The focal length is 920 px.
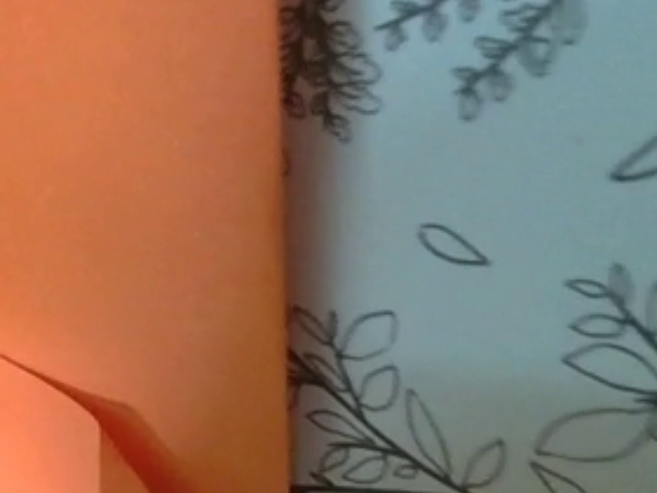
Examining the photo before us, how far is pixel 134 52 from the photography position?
0.081 metres

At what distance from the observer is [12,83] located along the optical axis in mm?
90

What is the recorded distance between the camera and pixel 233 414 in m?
0.088

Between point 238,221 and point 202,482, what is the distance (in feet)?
0.096

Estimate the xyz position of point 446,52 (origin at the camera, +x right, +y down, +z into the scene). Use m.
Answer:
(0.008, -0.014, 0.069)

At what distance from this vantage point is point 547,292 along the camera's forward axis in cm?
7.1

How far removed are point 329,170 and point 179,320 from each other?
0.073ft

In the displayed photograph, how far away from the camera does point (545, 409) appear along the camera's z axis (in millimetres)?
74

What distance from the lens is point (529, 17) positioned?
66 mm

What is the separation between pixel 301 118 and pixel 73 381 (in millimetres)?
42

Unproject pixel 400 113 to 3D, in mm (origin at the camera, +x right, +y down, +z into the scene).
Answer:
(5, -10, 72)

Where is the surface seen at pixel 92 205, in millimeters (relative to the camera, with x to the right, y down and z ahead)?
(-23, -4, 89)

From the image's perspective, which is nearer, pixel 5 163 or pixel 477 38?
pixel 477 38

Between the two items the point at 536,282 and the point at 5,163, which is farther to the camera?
the point at 5,163

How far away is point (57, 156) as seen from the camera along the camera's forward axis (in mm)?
89

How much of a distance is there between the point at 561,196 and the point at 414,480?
2.9cm

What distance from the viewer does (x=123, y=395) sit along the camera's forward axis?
0.311 ft

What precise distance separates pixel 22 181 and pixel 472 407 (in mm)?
51

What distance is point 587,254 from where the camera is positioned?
68 millimetres

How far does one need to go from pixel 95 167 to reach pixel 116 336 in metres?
0.018
